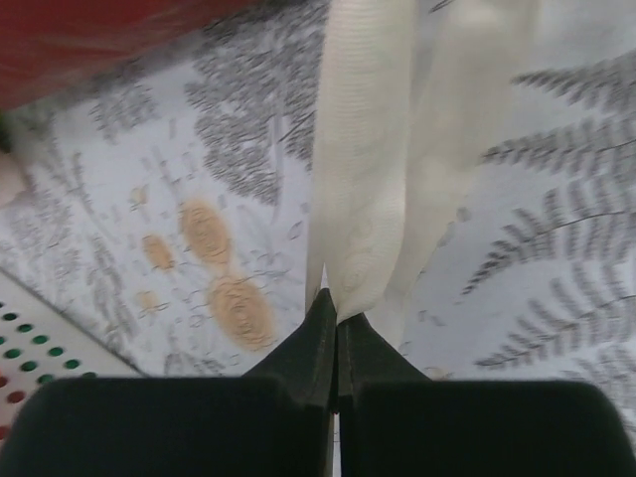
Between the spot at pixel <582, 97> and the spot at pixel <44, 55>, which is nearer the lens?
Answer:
the spot at pixel <582, 97>
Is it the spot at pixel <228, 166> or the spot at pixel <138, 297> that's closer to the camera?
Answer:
the spot at pixel <228, 166>
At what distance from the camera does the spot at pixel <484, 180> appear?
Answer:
0.125 meters
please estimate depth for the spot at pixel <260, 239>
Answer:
0.181 meters
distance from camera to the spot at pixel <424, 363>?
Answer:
0.160 meters
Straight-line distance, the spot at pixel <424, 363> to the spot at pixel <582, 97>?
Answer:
0.104 meters
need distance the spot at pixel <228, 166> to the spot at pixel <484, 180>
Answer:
0.100 meters
